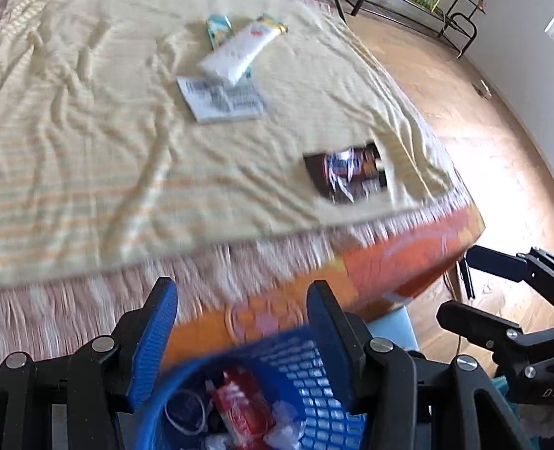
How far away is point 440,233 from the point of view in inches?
12.48

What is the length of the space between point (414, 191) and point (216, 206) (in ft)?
0.728

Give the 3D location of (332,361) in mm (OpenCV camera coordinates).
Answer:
(17, 40, 84)

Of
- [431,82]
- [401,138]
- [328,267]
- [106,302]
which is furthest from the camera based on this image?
[431,82]

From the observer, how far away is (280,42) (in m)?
0.350

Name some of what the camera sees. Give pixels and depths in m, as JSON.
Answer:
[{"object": "printed paper label", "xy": [224, 98], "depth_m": 0.254}, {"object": "red wrapper", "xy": [243, 411], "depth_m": 0.383}, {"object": "white tube", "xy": [239, 51], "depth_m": 0.273}]

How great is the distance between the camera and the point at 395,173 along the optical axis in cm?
31.1

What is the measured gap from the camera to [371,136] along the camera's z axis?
1.044 ft

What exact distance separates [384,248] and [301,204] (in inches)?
3.60

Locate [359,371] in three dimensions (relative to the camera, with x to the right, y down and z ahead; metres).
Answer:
(0.022, 0.038, 0.071)

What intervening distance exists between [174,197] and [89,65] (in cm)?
16.4

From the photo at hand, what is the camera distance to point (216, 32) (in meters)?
0.293

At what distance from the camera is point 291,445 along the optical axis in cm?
35.4

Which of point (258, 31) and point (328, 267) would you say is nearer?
point (328, 267)

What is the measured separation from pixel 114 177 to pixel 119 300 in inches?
3.25

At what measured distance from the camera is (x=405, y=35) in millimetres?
1665

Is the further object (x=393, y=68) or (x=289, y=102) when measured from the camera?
(x=393, y=68)

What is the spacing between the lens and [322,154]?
0.838 feet
